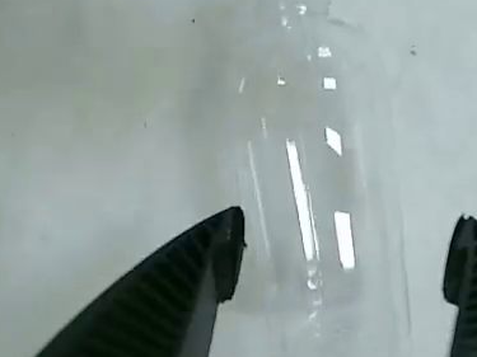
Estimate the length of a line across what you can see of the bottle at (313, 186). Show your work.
Actual size ≈ 4.8 cm
Edge pixels: (243, 193), (394, 179)
Apparent size = √((394 − 243)² + (193 − 179)²) = 152 px
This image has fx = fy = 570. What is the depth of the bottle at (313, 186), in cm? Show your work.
Distance = focal length × actual size ÷ apparent size = 570 × 4.8 ÷ 152 = 18.0 cm
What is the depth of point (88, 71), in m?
0.164
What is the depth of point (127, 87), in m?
0.166
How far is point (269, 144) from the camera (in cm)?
17.5
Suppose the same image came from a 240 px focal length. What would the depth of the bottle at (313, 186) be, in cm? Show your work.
Distance = focal length × actual size ÷ apparent size = 240 × 4.8 ÷ 152 = 7.6 cm
